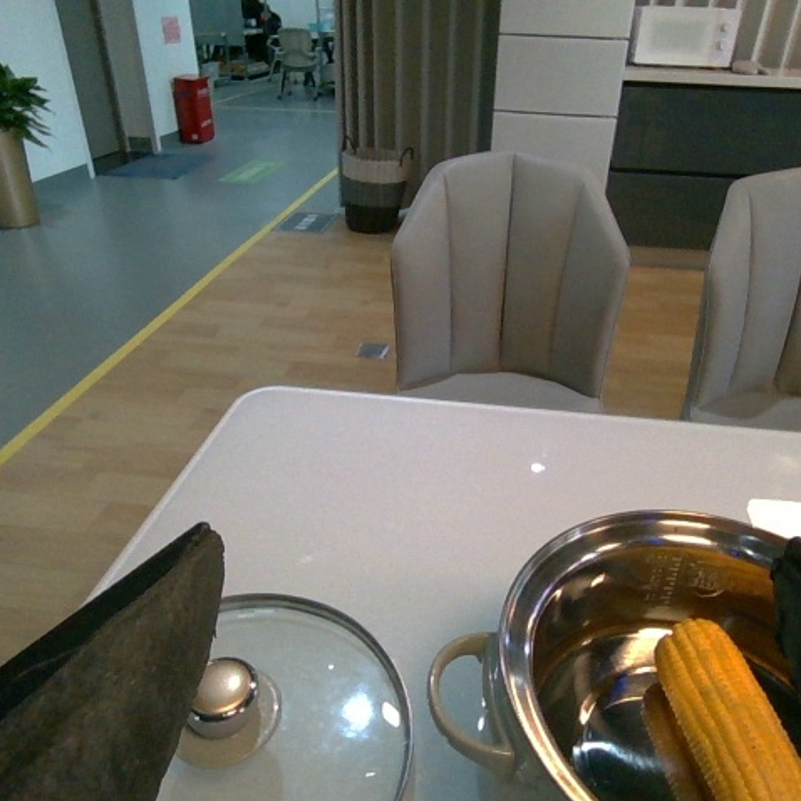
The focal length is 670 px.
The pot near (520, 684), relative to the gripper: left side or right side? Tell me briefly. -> Pretty sure it's right.
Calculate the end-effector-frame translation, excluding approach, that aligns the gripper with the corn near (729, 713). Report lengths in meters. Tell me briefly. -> Move 0.140 m to the right and 0.228 m down.
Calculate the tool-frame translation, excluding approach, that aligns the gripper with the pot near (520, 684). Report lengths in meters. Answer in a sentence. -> Move the gripper 0.036 m to the right and 0.226 m down.
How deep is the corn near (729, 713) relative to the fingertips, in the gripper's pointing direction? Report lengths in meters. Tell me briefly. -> Around 0.135 m to go.
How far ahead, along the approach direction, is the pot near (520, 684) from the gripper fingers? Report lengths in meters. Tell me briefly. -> Looks like 0.151 m.
